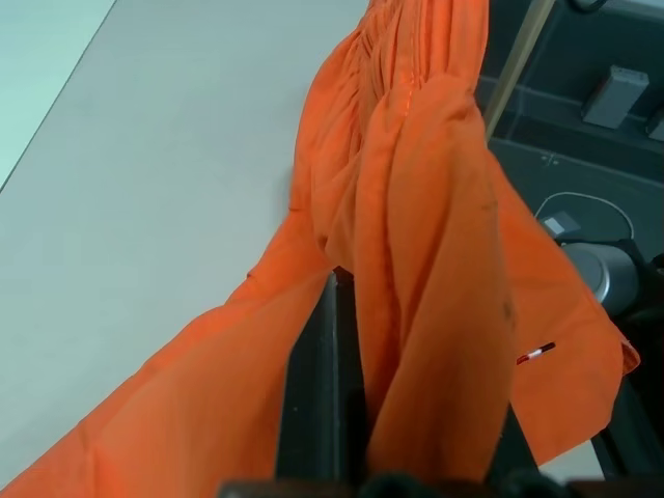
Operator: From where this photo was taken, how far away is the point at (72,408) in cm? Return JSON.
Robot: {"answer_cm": 21.4}
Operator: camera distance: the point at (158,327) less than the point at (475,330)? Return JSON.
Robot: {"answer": false}
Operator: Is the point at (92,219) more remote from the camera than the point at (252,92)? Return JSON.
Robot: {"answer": false}
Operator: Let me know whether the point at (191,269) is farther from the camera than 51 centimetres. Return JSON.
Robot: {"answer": false}
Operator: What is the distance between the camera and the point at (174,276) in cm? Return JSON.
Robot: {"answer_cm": 26.4}
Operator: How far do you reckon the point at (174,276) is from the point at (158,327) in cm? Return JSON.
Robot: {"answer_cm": 3.6}
